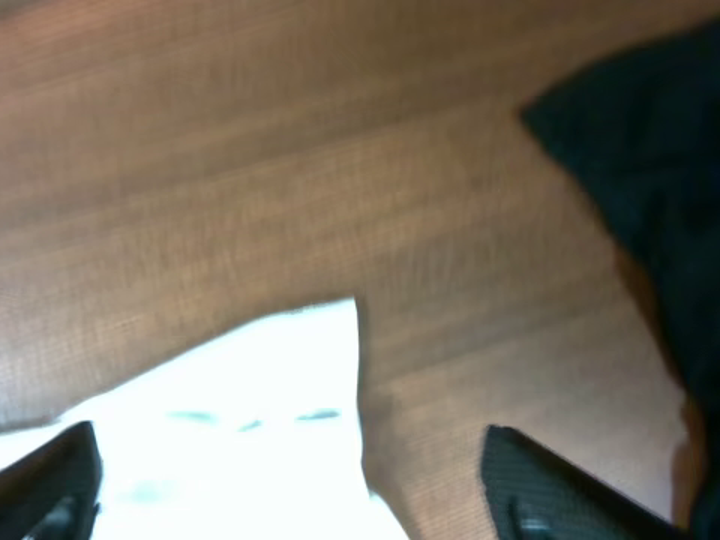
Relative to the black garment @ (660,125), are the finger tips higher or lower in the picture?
In the picture, the finger tips appear lower than the black garment @ (660,125).
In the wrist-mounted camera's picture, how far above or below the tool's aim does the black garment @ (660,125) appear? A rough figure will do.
You need 36 millimetres up.
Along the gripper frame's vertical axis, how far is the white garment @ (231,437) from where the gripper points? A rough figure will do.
Move 94 millimetres down.
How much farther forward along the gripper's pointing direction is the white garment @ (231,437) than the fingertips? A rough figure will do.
101 millimetres in the pointing direction.
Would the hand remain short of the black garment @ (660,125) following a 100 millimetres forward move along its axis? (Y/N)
Y.
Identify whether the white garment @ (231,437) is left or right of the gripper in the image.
Left.
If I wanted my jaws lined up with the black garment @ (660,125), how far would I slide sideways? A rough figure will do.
From here, 181 millimetres to the right.
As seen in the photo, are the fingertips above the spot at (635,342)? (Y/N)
N.
